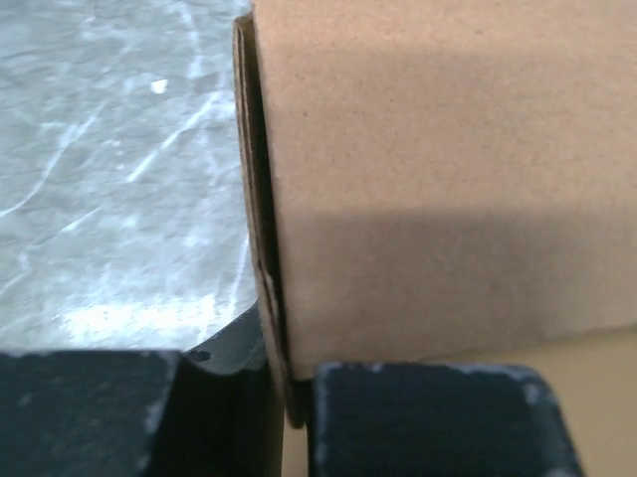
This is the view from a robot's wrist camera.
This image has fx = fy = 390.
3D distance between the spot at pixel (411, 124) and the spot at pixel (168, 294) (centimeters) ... 19
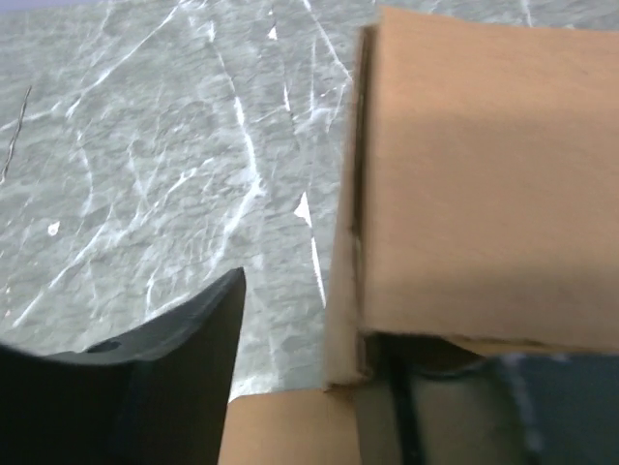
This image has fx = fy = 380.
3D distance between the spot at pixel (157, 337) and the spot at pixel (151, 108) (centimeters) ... 28
